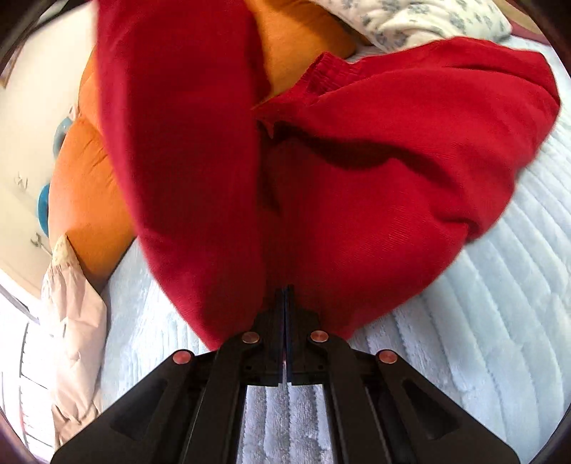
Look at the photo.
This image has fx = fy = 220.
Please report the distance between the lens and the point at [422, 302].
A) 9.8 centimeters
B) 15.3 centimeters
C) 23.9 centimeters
A
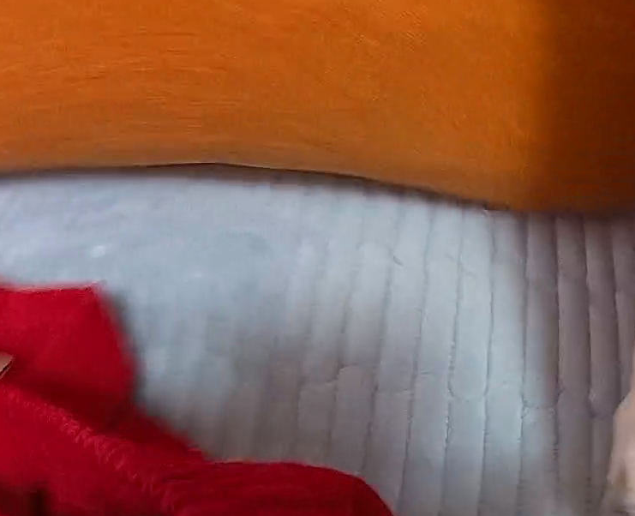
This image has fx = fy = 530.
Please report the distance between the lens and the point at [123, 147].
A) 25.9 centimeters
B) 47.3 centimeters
A
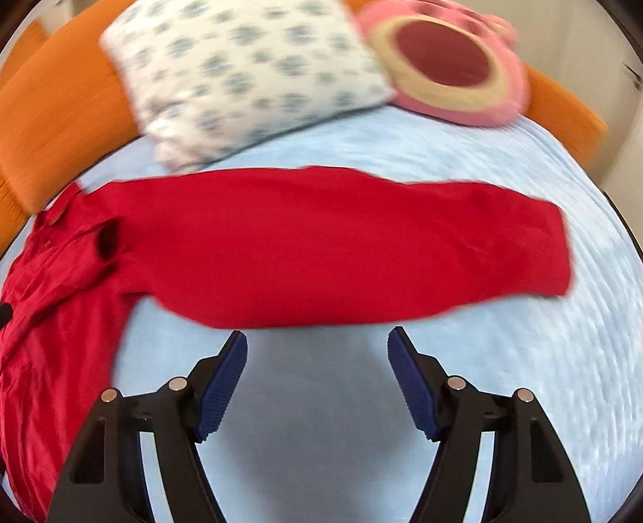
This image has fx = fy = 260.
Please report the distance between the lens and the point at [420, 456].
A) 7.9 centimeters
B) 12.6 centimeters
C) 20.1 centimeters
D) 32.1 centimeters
B
